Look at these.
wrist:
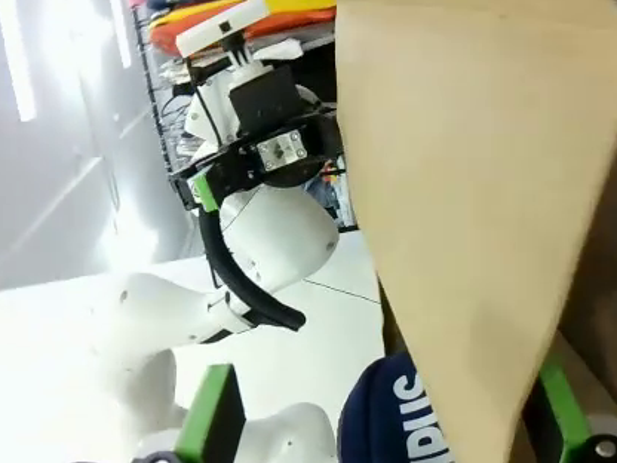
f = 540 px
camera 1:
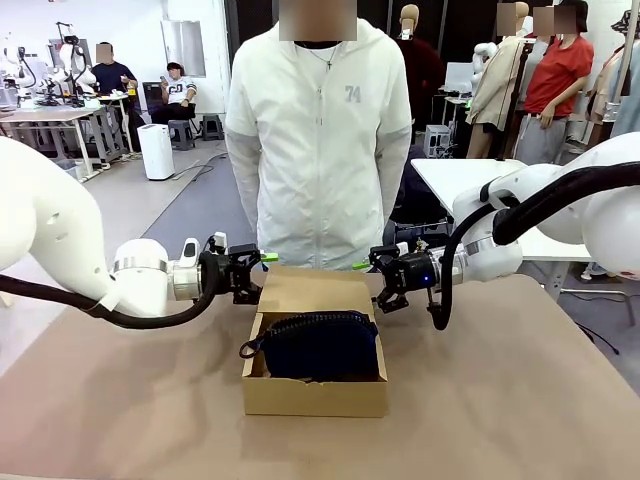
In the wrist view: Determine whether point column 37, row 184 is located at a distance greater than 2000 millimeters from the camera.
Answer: Yes.
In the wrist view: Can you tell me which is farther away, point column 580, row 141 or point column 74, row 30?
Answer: point column 74, row 30
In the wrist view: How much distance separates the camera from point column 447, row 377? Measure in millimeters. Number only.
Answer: 192
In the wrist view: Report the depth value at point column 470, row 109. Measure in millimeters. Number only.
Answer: 157
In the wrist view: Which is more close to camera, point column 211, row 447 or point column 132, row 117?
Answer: point column 211, row 447
